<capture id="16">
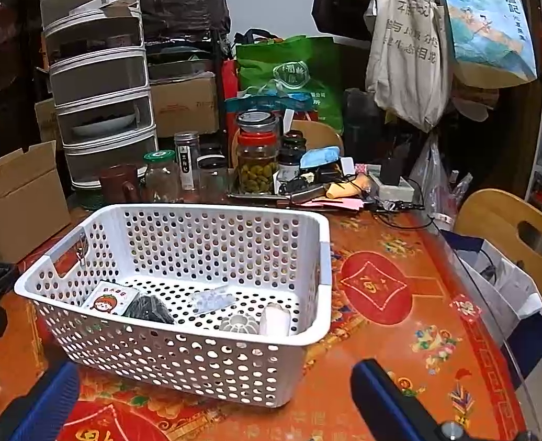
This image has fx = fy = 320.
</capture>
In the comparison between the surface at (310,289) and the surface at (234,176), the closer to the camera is the surface at (310,289).
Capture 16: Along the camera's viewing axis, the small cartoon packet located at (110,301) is 35 centimeters out.
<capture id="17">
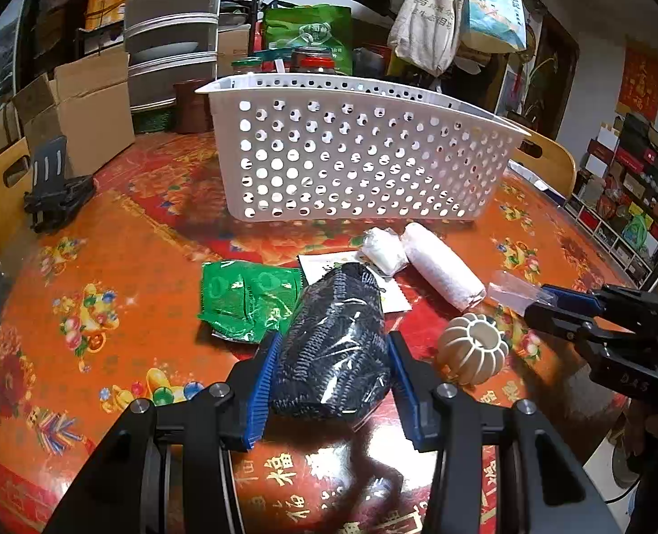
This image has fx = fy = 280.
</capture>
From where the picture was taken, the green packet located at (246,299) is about 16 centimeters away.
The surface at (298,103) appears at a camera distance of 16 centimeters.
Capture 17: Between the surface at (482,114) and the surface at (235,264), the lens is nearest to the surface at (235,264).
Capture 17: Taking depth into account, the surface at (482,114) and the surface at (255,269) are 31 centimeters apart.
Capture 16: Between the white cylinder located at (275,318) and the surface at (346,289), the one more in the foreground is the white cylinder located at (275,318).
